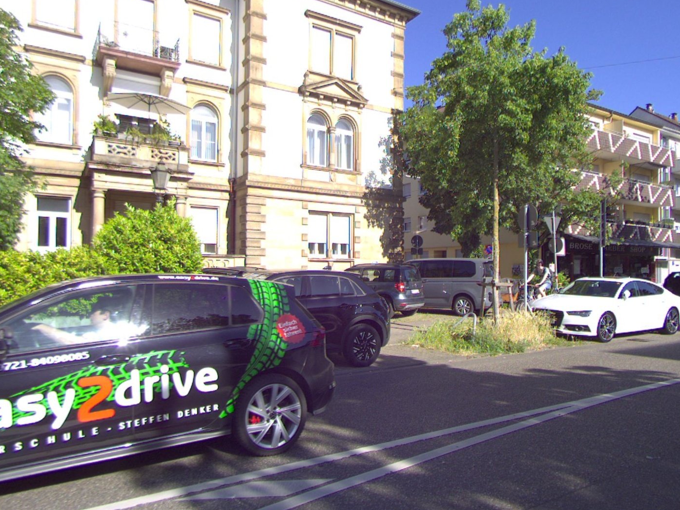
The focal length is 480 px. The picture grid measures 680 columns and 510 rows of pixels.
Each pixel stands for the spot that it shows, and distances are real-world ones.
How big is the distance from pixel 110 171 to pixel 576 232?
2467cm

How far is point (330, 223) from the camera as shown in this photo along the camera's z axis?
20.6m

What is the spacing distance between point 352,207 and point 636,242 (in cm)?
2495

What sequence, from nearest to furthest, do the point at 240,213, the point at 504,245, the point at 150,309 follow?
the point at 150,309
the point at 240,213
the point at 504,245

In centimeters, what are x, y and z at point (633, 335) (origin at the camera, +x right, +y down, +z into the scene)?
(685, 181, 1143)

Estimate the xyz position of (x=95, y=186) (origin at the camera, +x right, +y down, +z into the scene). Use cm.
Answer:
(-787, -211, 1527)

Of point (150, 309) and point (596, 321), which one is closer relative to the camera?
point (150, 309)

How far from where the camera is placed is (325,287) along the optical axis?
454cm

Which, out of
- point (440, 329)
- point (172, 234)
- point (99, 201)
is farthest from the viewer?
point (99, 201)

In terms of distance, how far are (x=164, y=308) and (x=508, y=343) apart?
749cm

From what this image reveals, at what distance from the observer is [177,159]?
16671 millimetres

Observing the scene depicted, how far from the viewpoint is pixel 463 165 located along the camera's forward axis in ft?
38.0

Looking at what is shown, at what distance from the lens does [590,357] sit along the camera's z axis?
838cm

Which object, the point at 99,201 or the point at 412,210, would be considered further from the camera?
the point at 412,210

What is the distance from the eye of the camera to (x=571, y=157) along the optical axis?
26.0m

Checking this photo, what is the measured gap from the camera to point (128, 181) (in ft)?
52.1

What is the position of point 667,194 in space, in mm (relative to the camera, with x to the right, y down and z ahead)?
(23434, -4182, 35141)

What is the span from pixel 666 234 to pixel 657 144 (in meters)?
6.14

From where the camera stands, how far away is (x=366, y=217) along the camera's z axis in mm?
21266

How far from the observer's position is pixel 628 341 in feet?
34.0

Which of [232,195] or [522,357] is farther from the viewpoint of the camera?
[232,195]

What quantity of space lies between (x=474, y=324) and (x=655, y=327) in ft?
19.7

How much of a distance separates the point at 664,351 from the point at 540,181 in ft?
33.9
